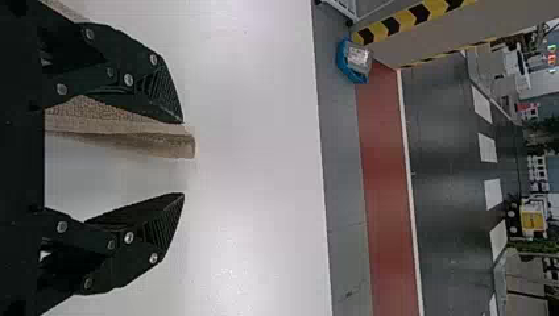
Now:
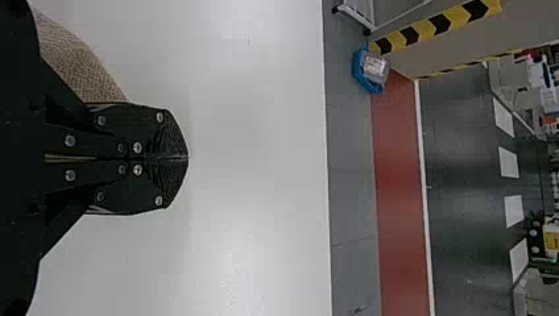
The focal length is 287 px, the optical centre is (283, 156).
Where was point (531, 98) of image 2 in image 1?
[507, 85]
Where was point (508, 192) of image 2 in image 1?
[487, 177]
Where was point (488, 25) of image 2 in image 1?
[469, 14]
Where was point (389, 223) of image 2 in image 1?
[376, 209]
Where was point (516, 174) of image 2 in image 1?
[494, 159]
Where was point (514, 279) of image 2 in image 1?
[495, 258]
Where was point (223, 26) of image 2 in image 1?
[221, 19]
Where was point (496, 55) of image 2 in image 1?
[473, 44]
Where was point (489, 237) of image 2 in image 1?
[471, 220]
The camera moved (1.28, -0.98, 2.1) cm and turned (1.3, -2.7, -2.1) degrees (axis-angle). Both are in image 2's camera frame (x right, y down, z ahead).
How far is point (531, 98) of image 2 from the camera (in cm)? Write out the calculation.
Same point in image 1: (507, 85)
Lens distortion: small
Corrected for the turn = (507, 85) rotated by (-1.3, 2.7, 2.1) degrees = (531, 98)
Parallax in x = 531 - 531 = 0 px, too small to triangulate
Depth by eye ~ 645.8 cm
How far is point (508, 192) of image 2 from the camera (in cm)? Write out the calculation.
Same point in image 1: (487, 177)
Lens distortion: small
Corrected for the turn = (487, 177) rotated by (-1.3, 2.7, 2.1) degrees = (507, 192)
Parallax in x = 507 - 508 = -1 px, too small to triangulate
Depth by eye ~ 550.9 cm
